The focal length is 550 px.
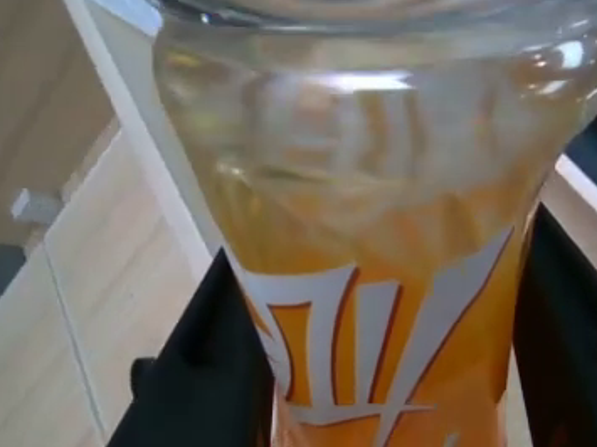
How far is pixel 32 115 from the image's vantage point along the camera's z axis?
1254 millimetres

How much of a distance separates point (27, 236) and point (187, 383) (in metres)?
1.567

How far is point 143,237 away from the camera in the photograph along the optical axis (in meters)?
0.384

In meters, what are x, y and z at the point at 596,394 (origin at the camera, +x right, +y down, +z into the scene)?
(0.039, 0.023, 0.069)

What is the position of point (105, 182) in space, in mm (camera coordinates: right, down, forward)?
(-142, -31, 425)

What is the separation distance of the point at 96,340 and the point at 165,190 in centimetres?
12.9

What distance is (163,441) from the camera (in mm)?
71

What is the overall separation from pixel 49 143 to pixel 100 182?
0.997m

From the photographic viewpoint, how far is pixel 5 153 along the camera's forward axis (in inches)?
51.07

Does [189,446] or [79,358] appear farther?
[79,358]

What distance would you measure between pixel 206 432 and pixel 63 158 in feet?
4.637

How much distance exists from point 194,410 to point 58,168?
4.691 feet

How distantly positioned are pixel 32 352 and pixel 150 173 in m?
0.214

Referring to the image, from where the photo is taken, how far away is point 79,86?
124.9 centimetres

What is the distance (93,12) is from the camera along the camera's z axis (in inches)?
18.85

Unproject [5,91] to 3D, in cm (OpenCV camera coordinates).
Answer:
(-59.7, -27.2, 119.2)

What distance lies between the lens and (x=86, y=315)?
16.94 inches

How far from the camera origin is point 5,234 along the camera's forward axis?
1460 millimetres

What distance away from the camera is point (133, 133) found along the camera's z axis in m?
0.405
